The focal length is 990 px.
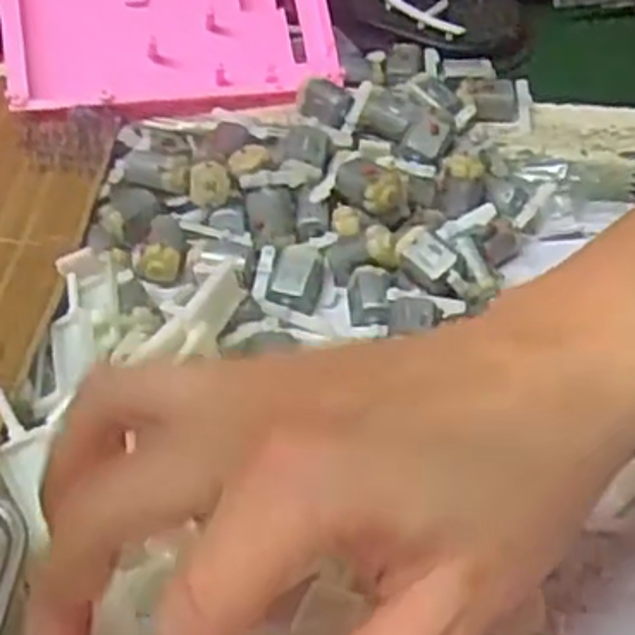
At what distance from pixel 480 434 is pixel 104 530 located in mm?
87

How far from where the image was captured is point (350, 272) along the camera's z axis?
41.7cm

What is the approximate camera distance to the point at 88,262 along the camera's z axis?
384 millimetres

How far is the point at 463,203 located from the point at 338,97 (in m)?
0.084

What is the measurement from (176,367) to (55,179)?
0.217 metres

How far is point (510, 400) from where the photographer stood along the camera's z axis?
221 mm

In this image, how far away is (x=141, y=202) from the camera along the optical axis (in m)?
0.441

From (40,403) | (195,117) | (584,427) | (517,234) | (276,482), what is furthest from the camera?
(195,117)

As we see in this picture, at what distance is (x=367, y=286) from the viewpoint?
1.322 feet

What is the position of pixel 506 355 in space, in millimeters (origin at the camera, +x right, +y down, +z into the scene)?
(45, 9, 234)

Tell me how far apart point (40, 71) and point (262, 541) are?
1.074ft

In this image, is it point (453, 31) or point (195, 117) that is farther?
point (453, 31)

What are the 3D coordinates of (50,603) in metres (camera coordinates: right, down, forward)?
(-0.061, 0.066, 0.231)

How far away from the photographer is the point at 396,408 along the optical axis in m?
0.215

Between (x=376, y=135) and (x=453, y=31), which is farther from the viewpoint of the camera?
(x=453, y=31)

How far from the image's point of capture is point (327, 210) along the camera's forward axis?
0.436 metres

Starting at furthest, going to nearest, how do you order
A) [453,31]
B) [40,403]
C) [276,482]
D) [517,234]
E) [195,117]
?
[453,31], [195,117], [517,234], [40,403], [276,482]

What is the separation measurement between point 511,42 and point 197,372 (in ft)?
1.194

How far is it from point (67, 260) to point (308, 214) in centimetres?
10.6

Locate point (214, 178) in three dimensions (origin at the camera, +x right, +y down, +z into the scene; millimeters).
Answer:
(-43, -59, 417)

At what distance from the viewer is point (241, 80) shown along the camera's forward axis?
1.590ft

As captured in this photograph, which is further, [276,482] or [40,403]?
[40,403]

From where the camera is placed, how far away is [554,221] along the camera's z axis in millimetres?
449
